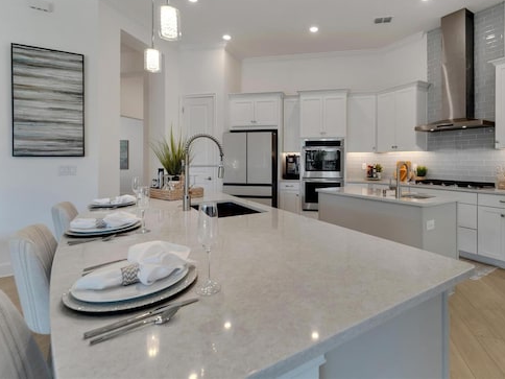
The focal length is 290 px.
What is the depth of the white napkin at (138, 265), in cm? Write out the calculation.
Opposite edges: (75, 282), (189, 253)
Real span ≈ 33.0 cm
Span in the image = √((189 - 75)² + (282 - 253)²) = 118 px
Distance from the camera = focal length × real span / span in the image = 290 × 33.0 / 118 = 81.1 cm
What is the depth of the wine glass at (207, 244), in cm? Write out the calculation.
Opposite edges: (208, 201), (210, 295)
Real span ≈ 26.3 cm
Span in the image = √((210 - 208)² + (295 - 201)²) = 94 px
Distance from the camera = focal length × real span / span in the image = 290 × 26.3 / 94 = 81.1 cm
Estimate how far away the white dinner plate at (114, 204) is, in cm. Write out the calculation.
Opposite edges: (88, 207), (136, 199)
Real span ≈ 33.9 cm
Span in the image = √((136 - 88)² + (207 - 199)²) = 49 px
Distance from the camera = focal length × real span / span in the image = 290 × 33.9 / 49 = 200.6 cm
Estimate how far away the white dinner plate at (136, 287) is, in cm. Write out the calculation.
Opposite edges: (71, 286), (194, 266)
Real span ≈ 31.8 cm
Span in the image = √((194 - 71)² + (286 - 266)²) = 125 px
Distance from the camera = focal length × real span / span in the image = 290 × 31.8 / 125 = 73.8 cm
